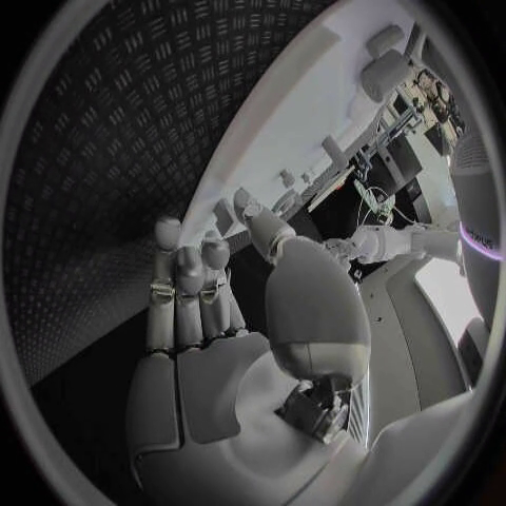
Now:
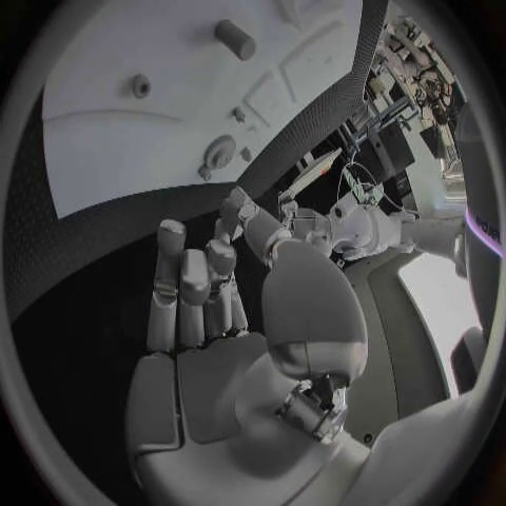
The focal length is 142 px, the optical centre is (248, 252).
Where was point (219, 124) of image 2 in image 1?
[292, 185]
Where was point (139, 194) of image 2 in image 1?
[227, 238]
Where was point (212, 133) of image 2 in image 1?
[285, 191]
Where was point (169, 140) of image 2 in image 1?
[264, 200]
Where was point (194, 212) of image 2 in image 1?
[246, 244]
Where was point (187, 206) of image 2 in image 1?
[245, 240]
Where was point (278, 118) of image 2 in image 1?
[322, 169]
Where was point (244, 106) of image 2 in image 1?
[308, 171]
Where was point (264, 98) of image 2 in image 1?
[321, 164]
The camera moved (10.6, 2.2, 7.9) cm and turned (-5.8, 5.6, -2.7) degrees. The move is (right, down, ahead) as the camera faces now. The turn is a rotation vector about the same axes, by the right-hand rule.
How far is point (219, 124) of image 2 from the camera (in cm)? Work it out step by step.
Match in image 1: (292, 185)
Lens distortion: too large to triangulate
Depth by eye ≈ 17.1 cm
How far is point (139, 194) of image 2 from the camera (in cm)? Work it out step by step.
Match in image 1: (227, 238)
Lens distortion: too large to triangulate
Depth by eye ≈ 17.3 cm
